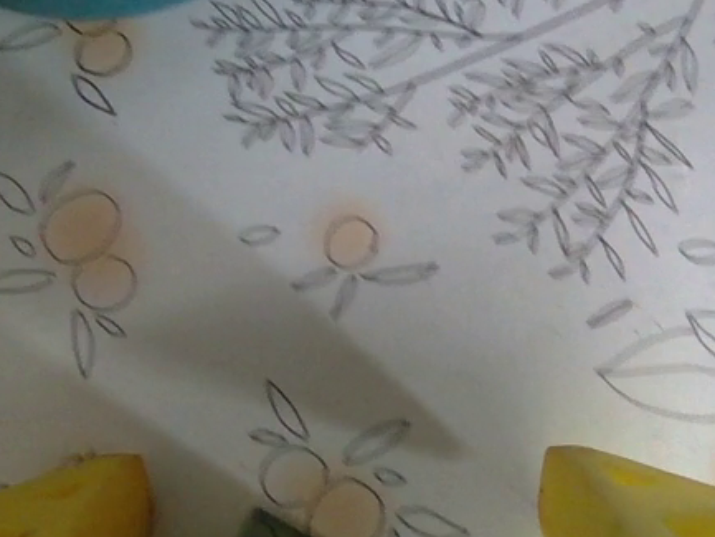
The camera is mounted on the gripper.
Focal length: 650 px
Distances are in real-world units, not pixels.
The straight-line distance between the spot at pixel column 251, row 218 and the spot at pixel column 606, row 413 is 2.5 inches.
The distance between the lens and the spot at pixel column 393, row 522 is 3.8 inches.
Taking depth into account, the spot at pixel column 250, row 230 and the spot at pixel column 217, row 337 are 0.7 inches apart.
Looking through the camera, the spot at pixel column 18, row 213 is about 3.9 inches away.
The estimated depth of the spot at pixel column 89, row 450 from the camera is 3.8 inches.
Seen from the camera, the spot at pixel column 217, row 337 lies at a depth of 3.9 inches.
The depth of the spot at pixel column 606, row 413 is 4.0 inches.
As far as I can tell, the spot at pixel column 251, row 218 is 4.0 inches from the camera.
